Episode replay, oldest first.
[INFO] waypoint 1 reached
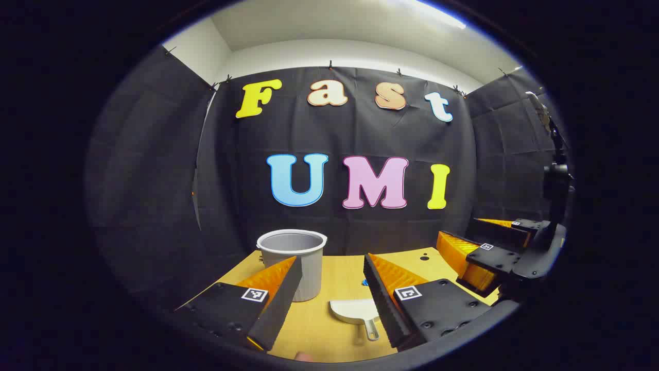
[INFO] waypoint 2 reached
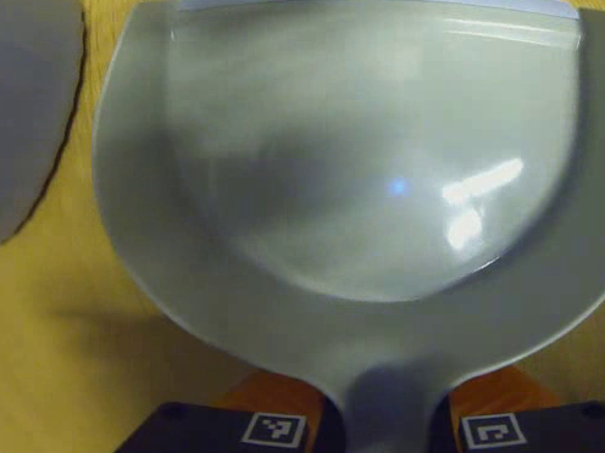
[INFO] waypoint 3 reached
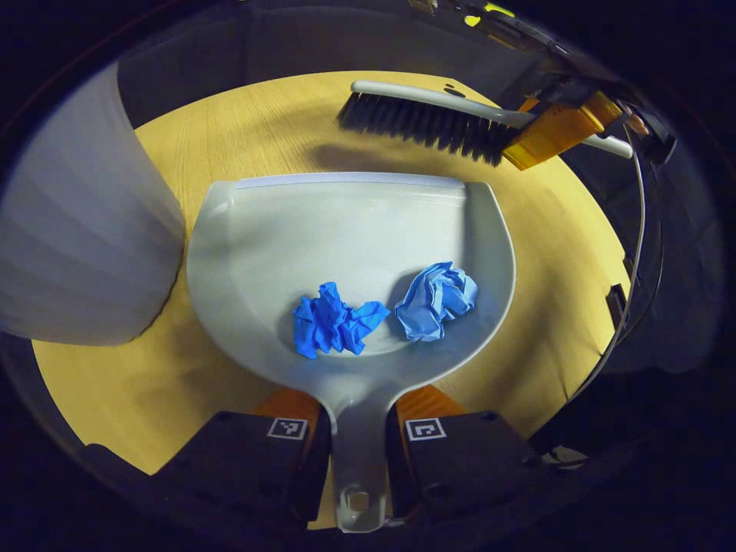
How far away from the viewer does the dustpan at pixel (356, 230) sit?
143 mm
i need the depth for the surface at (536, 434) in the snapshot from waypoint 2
62 mm
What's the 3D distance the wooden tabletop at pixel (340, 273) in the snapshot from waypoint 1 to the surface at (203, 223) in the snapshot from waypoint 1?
871 mm
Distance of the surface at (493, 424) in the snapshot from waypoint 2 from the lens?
70 mm
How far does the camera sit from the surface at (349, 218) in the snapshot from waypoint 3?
143 mm
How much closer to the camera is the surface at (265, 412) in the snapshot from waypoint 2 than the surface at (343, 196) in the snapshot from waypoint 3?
50 mm
